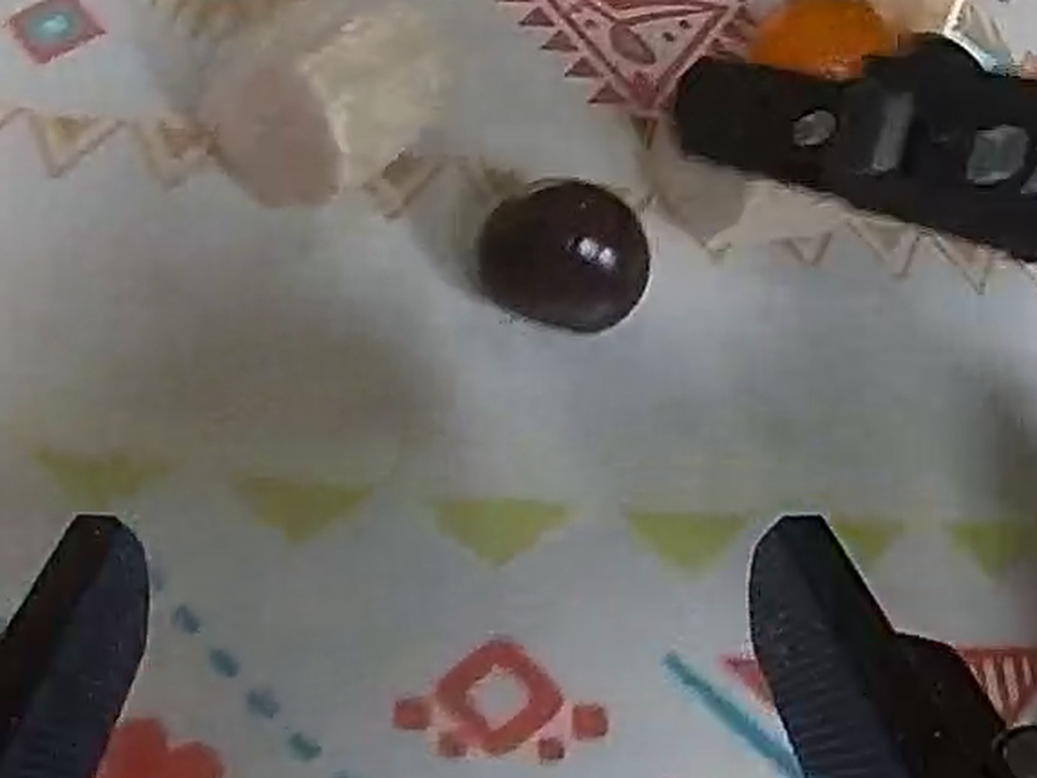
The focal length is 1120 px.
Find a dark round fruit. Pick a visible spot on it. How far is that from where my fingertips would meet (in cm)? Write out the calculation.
Where the fingertips would meet: pixel (450, 531), depth ≈ 13.1 cm
Dark round fruit: pixel (561, 250), depth ≈ 18.0 cm
Forward = object depth - fingertip depth = 18.0 - 13.1 = 4.9 cm
Right of the fingertips ≈ 1.8 cm
Down from the fingertips ≈ -3.3 cm
Straight-line distance = √(forward² + right² + down²) = √(4.9² + 1.8² + (-3.3)²) = 6.2 cm
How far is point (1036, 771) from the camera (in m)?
0.069
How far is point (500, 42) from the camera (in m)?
0.246
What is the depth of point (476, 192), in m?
0.215
